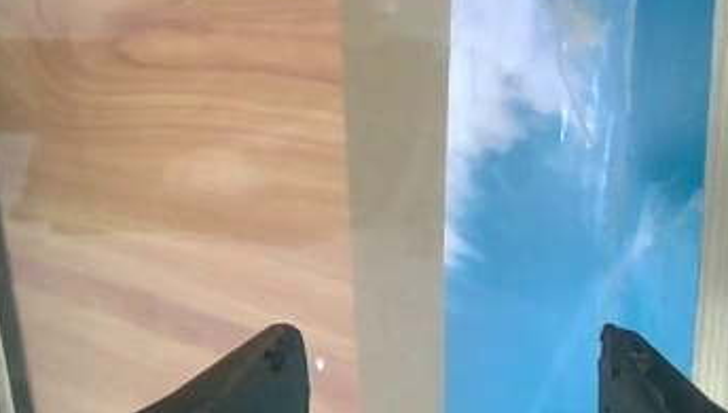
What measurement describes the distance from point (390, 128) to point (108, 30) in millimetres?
122

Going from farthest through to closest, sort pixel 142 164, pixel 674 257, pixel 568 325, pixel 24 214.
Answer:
pixel 24 214 > pixel 142 164 > pixel 568 325 > pixel 674 257

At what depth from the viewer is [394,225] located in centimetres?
23.5

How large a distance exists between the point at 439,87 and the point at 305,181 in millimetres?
59

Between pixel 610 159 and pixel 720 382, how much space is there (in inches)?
2.09

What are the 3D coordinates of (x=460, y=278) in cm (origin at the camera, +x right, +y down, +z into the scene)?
(2.4, 1.8, 22.3)

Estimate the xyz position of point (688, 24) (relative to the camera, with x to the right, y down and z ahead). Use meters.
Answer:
(0.063, -0.035, 0.171)

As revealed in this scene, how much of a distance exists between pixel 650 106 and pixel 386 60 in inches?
2.78

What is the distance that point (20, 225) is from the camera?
37.4cm

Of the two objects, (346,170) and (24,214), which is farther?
(24,214)

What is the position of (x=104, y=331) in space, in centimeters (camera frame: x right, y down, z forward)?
(-9.5, 4.7, 35.0)

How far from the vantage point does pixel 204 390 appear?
11.4 cm

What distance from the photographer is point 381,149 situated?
0.23 m

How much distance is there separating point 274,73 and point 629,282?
4.63 inches

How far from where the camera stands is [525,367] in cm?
21.6

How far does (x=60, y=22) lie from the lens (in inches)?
12.65

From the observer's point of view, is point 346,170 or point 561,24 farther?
point 346,170

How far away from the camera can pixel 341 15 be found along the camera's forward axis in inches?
9.10

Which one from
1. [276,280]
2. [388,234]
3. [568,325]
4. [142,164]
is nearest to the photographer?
[568,325]

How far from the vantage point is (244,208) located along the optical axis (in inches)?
11.01

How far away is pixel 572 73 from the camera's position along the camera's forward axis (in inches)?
7.49

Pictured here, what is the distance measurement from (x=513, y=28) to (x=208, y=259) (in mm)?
140

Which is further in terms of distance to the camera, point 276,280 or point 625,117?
point 276,280
